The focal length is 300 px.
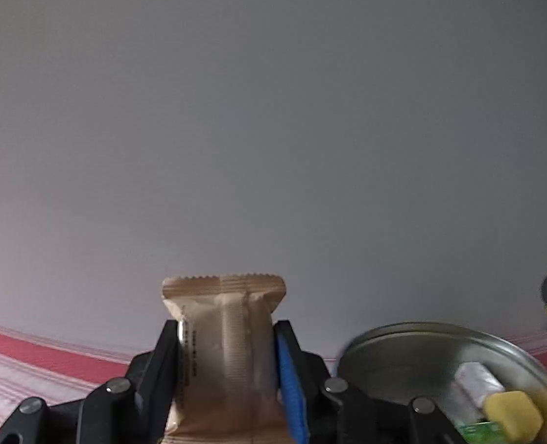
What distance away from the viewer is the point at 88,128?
34.1cm

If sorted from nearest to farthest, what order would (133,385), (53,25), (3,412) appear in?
(133,385) → (3,412) → (53,25)

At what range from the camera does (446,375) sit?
342 millimetres

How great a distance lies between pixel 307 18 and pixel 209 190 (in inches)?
10.11

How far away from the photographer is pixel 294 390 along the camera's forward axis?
0.077 m

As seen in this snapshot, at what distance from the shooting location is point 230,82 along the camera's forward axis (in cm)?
33.9

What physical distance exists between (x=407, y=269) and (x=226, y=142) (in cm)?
29.1

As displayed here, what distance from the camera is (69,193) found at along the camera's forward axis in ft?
1.170

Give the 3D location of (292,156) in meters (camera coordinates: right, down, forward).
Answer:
(0.024, -0.078, 0.358)

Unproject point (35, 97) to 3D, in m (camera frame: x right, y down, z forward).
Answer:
(-0.344, -0.200, 0.323)

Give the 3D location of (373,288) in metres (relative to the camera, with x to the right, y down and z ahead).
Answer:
(0.138, 0.087, 0.393)

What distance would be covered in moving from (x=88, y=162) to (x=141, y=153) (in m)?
0.082

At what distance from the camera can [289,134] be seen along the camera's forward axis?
353mm

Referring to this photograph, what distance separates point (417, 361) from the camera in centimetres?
36.0

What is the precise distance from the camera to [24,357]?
0.325 m

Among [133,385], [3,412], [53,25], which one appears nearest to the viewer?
[133,385]

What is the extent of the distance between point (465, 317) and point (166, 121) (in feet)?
1.755

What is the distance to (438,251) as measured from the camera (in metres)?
0.388

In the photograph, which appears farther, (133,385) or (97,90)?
(97,90)

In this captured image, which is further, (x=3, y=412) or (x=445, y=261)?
(x=445, y=261)

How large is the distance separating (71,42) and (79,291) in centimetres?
38.1

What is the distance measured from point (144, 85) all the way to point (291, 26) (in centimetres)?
20.0
